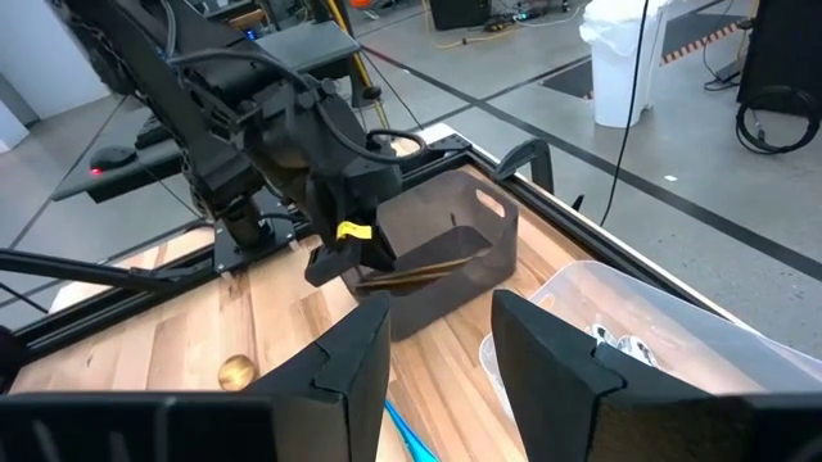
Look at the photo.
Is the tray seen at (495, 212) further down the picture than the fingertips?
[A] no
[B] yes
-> A
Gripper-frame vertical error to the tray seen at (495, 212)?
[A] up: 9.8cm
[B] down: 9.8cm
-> B
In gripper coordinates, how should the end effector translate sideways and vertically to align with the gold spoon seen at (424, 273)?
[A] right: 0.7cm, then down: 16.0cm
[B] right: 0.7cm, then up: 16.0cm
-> A
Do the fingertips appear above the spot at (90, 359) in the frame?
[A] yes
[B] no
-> A
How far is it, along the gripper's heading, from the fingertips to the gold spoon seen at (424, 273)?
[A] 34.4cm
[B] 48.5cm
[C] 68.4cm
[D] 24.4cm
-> A
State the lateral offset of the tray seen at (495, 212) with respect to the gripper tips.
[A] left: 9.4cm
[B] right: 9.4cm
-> B
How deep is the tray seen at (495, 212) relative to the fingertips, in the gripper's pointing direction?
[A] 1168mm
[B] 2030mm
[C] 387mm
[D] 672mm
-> C
